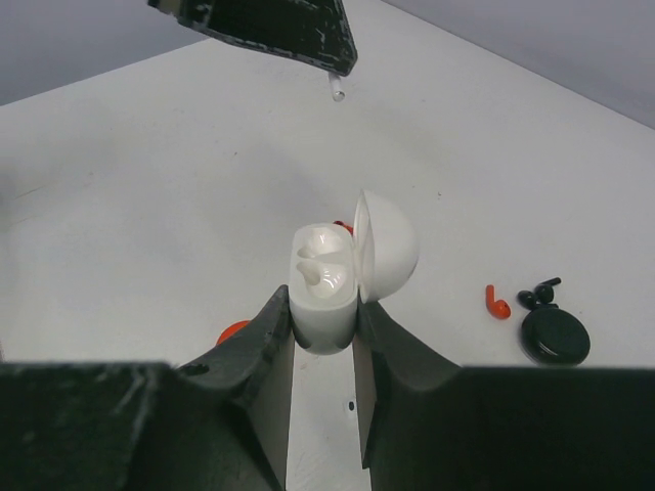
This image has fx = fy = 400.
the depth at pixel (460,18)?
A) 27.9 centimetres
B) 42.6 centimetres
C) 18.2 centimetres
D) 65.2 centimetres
D) 65.2 centimetres
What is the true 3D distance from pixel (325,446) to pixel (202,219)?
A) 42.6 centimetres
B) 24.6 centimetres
B) 24.6 centimetres
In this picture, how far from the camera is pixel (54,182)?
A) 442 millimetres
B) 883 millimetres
A) 442 millimetres
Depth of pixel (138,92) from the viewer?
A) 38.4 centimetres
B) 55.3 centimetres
B) 55.3 centimetres
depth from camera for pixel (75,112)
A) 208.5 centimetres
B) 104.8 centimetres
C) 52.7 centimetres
C) 52.7 centimetres
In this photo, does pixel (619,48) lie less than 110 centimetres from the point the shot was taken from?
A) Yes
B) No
A) Yes
